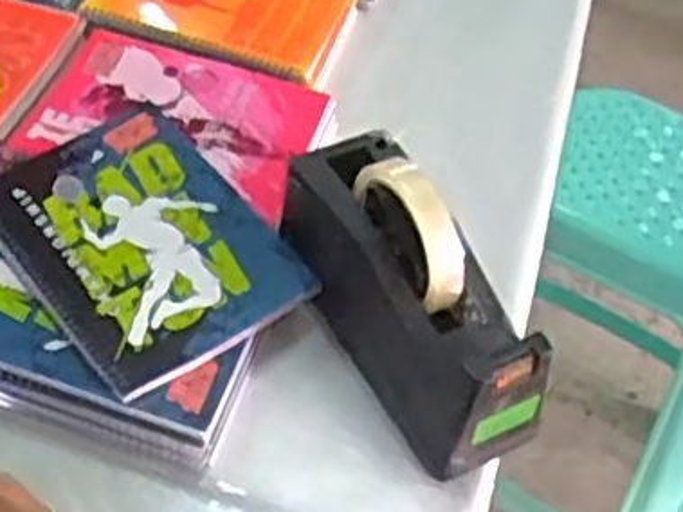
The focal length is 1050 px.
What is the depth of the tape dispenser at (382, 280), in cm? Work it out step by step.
Opposite edges: (313, 151), (515, 448)
True size ≈ 21.7 cm
Size in the image = √((515 - 313)² + (448 - 151)²) = 359 px
Distance from the camera = focal length × true size / size in the image = 1050 × 21.7 / 359 = 63.5 cm
